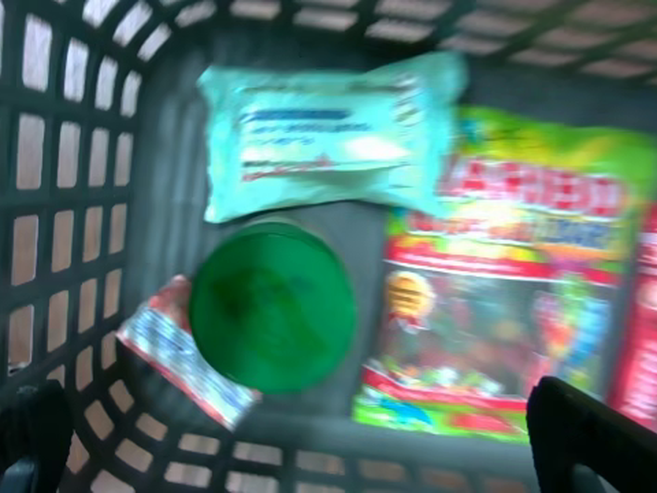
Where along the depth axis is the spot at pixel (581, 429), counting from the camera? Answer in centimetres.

7.8cm

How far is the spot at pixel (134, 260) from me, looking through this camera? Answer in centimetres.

24.1cm

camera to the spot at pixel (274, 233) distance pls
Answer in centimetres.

16.6cm

